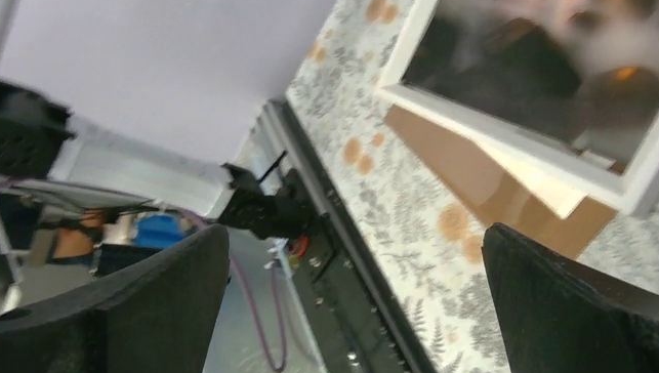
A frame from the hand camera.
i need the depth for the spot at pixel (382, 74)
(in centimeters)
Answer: Roughly 56.9 cm.
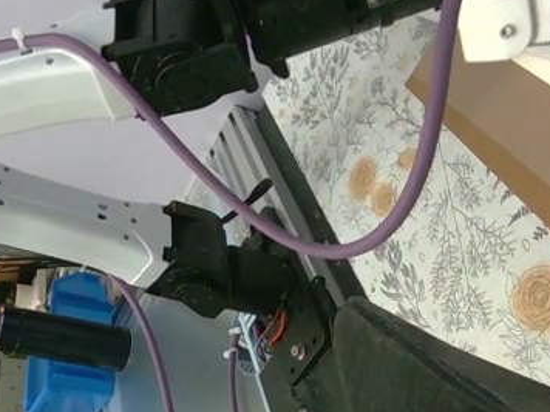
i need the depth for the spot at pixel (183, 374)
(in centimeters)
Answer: Roughly 83.1 cm.
